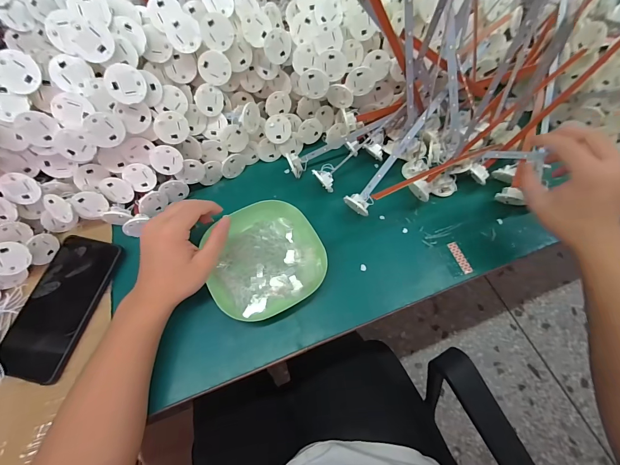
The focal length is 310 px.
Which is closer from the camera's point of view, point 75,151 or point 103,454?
point 103,454

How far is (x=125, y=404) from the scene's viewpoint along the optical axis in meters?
0.295

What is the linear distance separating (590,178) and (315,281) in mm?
301

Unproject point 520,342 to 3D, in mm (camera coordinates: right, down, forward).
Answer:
(738, 384, 1088)

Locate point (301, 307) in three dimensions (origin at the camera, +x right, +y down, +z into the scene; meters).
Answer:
(-0.011, 0.092, 0.379)

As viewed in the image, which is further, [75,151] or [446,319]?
[446,319]

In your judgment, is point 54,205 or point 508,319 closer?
point 54,205

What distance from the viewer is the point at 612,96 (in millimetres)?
445

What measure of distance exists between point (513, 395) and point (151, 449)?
1.059 meters

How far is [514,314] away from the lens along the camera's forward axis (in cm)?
112.7

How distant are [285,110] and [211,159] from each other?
0.427 ft

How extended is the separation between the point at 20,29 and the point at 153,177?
0.978ft

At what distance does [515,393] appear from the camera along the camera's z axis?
3.313ft

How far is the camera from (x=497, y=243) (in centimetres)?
41.7

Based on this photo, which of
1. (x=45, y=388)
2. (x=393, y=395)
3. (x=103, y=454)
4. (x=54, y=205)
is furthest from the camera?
(x=393, y=395)

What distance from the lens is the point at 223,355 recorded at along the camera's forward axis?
1.160 feet

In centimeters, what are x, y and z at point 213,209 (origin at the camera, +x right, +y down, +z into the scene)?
(-11.3, -2.6, 36.4)

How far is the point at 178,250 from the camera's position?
12.58 inches

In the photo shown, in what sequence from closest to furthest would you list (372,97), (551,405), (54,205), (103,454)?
(103,454) → (54,205) → (372,97) → (551,405)

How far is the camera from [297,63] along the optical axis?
41.2 cm

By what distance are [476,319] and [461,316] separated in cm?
5.2

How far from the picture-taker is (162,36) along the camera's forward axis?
1.195ft

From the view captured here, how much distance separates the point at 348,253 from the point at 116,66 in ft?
1.084
